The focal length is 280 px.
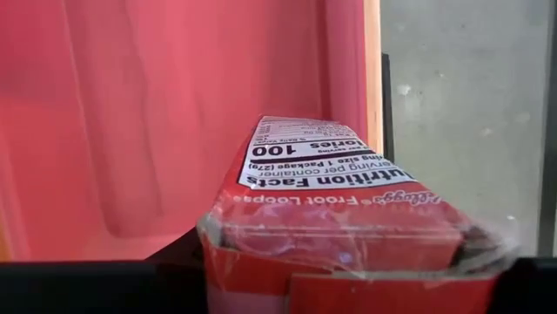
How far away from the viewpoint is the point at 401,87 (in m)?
1.01

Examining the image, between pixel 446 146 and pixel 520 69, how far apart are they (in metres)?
0.39

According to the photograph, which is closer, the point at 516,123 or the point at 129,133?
the point at 129,133

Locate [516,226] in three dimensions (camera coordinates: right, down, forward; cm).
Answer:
(96.8, 28.2, 113.7)

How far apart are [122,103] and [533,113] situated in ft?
4.58

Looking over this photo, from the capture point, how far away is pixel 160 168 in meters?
0.20

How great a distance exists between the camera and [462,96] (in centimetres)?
103.2

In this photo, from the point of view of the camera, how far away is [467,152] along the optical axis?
106.8cm

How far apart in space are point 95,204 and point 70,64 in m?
0.10

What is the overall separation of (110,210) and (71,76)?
3.82 inches

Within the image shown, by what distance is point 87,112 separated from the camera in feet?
0.64

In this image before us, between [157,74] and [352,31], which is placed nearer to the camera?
[352,31]

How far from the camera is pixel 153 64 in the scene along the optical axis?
7.63 inches

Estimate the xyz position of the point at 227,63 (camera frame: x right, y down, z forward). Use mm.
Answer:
(-35, -65, 196)

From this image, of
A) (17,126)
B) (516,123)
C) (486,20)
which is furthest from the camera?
(516,123)

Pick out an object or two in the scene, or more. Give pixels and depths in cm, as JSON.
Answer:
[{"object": "tray floor", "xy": [157, 104], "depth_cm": 19.8}]

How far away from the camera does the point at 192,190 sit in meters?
0.21

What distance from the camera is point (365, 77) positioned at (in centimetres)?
16.3
